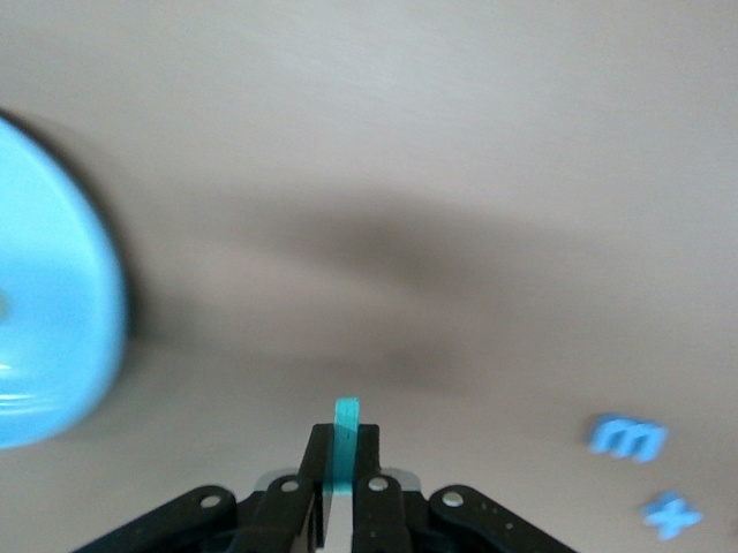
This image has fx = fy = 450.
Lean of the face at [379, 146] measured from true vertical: 90 degrees
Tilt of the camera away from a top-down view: 17 degrees
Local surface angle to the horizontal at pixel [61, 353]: 9 degrees
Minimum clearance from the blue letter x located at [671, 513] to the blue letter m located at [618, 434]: 0.036 m
